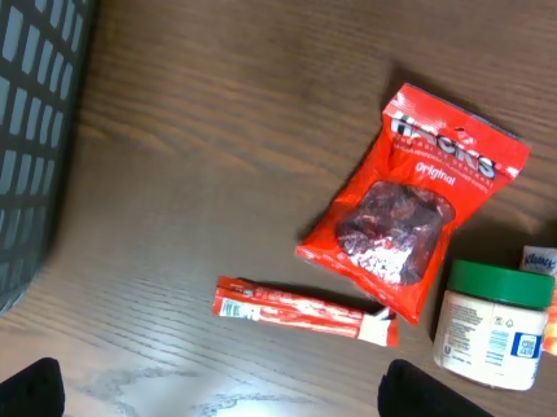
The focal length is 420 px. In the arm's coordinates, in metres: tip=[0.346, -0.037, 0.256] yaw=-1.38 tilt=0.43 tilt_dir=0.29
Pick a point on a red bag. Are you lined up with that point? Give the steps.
Red bag: at (443, 159)
Going straight down, the gripper lands at: (230, 262)
Gap right in the picture: about 0.159 m
Gap up in the picture: about 0.082 m
Picture right, in the arm's axes = (cos(yaw), sin(yaw)) = (cos(-1.38), sin(-1.38)) = (0.190, -0.982)
Picture up, in the arm's axes = (-sin(yaw), cos(yaw)) = (0.982, 0.190)
Move = gap right * picture right + gap up * picture up = 0.159 * (0.190, -0.982) + 0.082 * (0.982, 0.190) = (0.111, -0.141) m
New position = tip + move = (0.346, -0.037) + (0.111, -0.141) = (0.457, -0.178) m
Distance to move = sqrt(0.111^2 + (-0.141)^2) = 0.179 m
Lined up (within 0.02 m)? 0.179 >= 0.02, so no
